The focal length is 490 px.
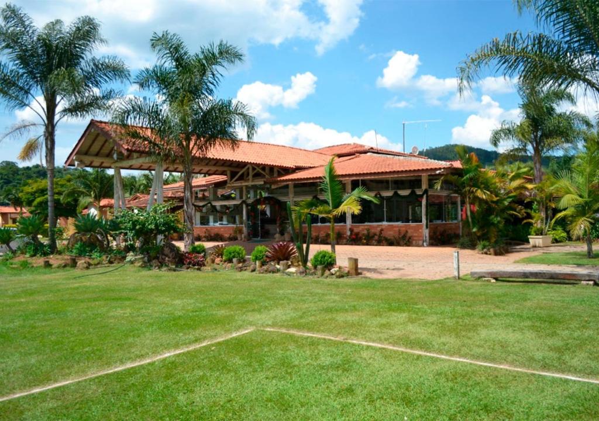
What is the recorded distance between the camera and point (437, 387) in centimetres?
459

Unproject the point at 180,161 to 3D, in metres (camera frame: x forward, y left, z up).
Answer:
(18.75, 4.53, 1.86)

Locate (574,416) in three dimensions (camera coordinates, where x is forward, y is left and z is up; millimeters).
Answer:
(3938, -2195, -1648)

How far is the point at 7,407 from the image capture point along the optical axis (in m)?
4.41

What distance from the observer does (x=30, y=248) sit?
696 inches

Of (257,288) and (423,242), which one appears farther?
(423,242)

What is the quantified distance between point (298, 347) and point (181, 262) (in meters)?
10.5

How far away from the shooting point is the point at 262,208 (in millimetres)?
27141

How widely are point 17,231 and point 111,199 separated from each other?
1081 inches

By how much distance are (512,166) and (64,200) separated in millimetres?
29795

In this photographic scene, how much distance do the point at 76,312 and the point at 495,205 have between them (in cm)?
1484

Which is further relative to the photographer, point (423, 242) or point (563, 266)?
point (423, 242)

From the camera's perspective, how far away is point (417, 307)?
8.03 metres

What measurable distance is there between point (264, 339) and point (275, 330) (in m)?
0.51

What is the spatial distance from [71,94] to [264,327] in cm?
1360

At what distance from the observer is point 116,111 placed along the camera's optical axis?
16.8m

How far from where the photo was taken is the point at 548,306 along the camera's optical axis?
7.87m

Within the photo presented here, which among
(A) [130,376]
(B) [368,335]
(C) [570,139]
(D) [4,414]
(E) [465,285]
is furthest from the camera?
(C) [570,139]

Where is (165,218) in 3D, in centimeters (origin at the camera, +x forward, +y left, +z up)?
(1603, 435, -26)

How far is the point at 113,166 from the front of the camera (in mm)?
21469

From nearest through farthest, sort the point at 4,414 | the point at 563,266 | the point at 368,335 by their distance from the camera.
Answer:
1. the point at 4,414
2. the point at 368,335
3. the point at 563,266

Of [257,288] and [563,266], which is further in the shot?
[563,266]

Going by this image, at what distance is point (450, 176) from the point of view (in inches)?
740
